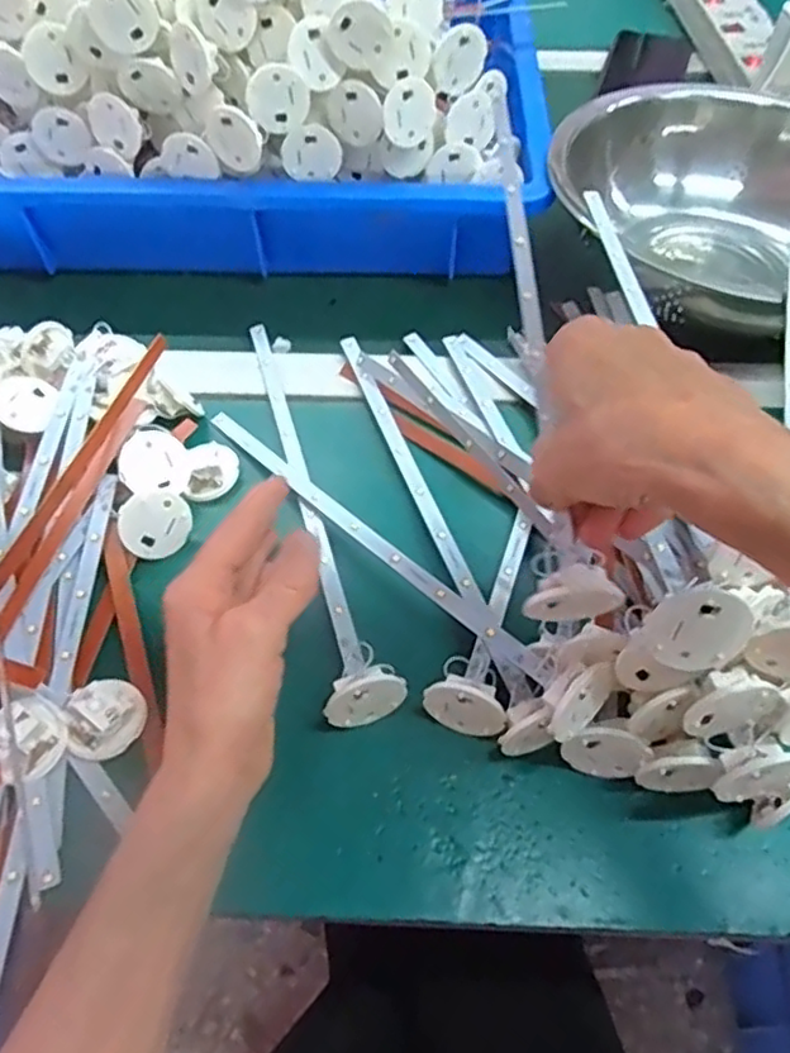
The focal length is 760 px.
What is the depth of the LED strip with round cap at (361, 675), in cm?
42.9
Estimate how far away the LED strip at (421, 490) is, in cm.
44.5
